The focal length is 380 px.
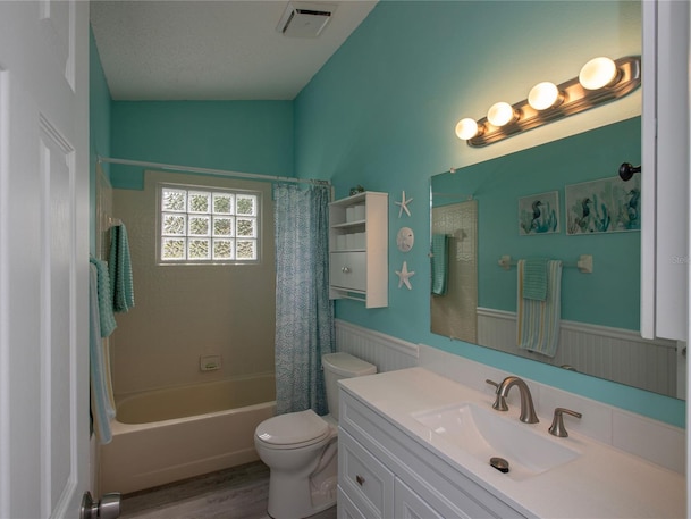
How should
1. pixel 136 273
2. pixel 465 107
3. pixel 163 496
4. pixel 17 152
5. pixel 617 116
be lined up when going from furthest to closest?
pixel 136 273 → pixel 163 496 → pixel 465 107 → pixel 617 116 → pixel 17 152

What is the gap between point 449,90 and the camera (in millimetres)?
1735

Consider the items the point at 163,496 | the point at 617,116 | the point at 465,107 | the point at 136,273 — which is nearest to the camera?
the point at 617,116

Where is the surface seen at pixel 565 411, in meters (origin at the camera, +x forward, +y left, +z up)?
(1.17, -0.69, -0.48)

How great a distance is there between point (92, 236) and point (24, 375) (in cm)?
190

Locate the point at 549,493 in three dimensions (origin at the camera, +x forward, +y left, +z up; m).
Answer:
(0.89, -0.48, -0.55)

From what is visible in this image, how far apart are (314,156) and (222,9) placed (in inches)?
52.2

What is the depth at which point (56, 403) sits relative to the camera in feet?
1.86

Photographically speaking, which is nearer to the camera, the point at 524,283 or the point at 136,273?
the point at 524,283

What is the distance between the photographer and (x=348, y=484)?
161cm

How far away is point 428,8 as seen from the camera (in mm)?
1863

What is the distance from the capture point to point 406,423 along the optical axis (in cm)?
126

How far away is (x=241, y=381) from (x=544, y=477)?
2.91 m

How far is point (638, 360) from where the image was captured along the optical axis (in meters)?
1.07

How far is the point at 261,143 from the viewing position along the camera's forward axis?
355 cm

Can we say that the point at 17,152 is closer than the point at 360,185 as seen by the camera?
Yes

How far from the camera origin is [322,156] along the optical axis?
10.0 ft

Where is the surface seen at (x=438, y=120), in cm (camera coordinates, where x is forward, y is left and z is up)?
(181, -45, 67)

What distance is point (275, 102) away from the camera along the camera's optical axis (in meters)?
3.59

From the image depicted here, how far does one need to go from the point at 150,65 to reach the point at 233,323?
2088mm

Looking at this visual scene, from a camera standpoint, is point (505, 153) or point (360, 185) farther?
point (360, 185)

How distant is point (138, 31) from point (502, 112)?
202cm

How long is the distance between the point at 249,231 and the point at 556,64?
2826 millimetres
